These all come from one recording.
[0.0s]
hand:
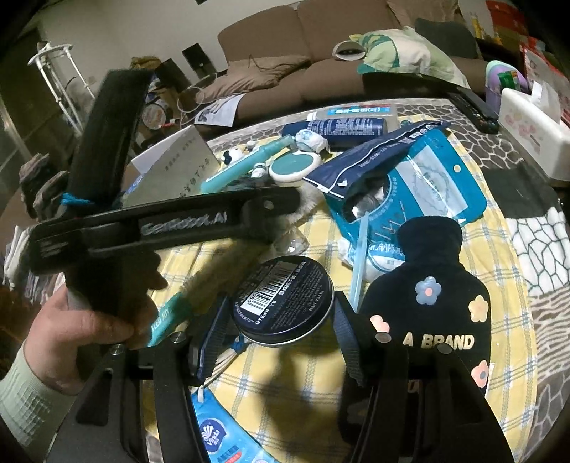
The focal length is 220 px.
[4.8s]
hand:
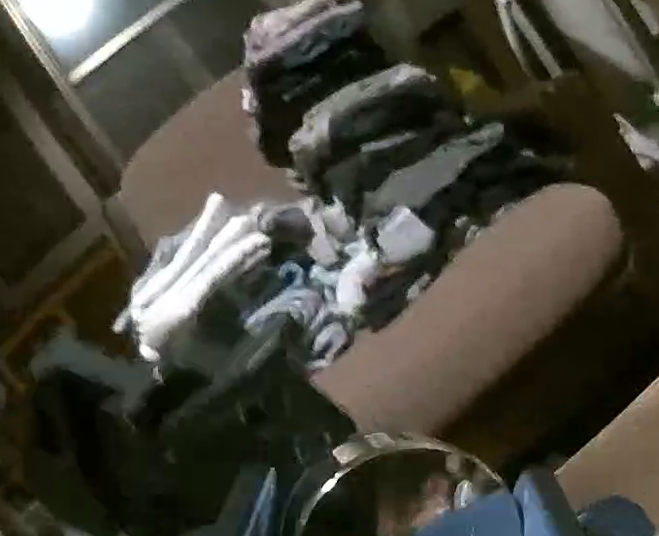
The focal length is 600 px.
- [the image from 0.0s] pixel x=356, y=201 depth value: 20.4 centimetres.
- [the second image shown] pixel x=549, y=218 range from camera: 83.5 centimetres.
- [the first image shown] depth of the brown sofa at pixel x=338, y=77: 71.8 centimetres.
